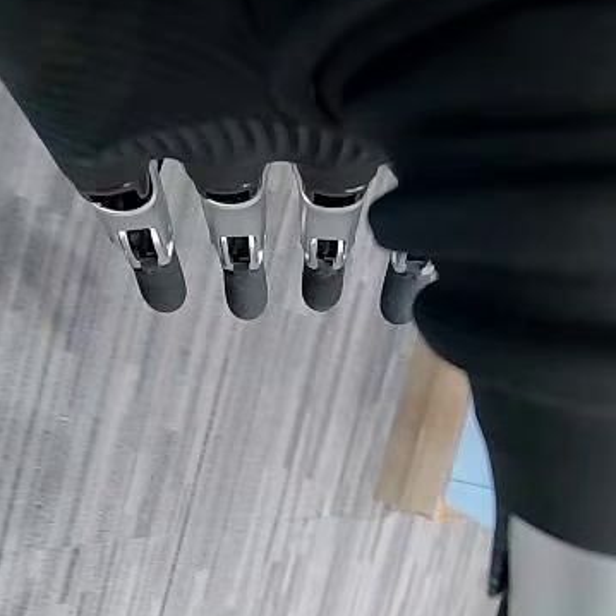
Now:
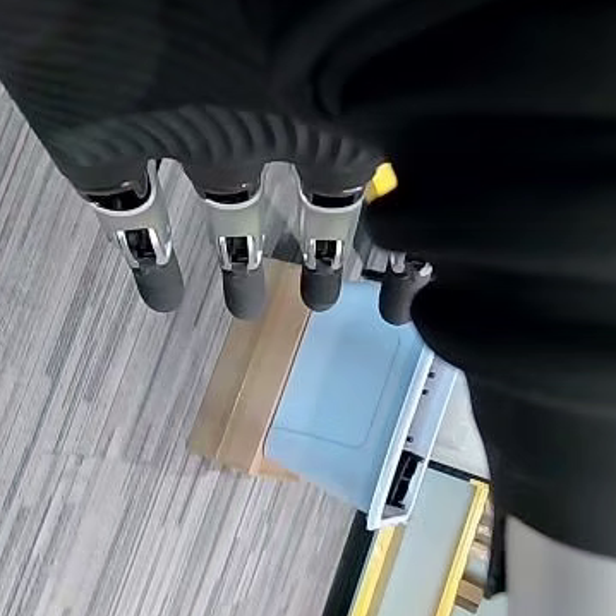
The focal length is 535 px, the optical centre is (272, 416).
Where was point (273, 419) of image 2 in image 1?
[450, 474]
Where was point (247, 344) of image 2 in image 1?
[418, 408]
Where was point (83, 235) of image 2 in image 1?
[303, 364]
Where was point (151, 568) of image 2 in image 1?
[354, 597]
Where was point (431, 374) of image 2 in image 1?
hidden
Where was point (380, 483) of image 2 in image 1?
hidden
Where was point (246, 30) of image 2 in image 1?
on the gripper
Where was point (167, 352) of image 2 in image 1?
[358, 428]
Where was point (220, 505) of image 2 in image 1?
[401, 538]
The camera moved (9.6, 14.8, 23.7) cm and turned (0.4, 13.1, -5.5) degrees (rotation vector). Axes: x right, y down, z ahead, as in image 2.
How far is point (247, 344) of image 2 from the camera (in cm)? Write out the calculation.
In image 1: (418, 408)
Lens distortion: small
With the camera's turn undone = (418, 408) rotated by (-0.4, -13.1, 5.5) degrees = (292, 420)
Disparity in y = 420 - 344 = 76 px
Pixels from centre = 420 - 416 = 4 px
Depth = (focal length * move down - pixels from centre * move ahead) / disparity = (535 * 14.8 - 4 * 23.7) / 76 = (7918 - 94.8) / 76 = 7823.2 / 76 = 102.9 cm
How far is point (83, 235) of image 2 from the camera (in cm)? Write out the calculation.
In image 1: (303, 364)
Lens distortion: small
With the camera's turn undone = (303, 364) rotated by (-0.4, -13.1, 5.5) degrees = (185, 364)
Disparity in y = 364 - 235 = 129 px
Pixels from centre = 364 - 416 = -52 px
Depth = (focal length * move down - pixels from centre * move ahead) / disparity = (535 * 14.8 - (-52) * 23.7) / 129 = (7918 - (-1232.4)) / 129 = 9150.4 / 129 = 70.9 cm
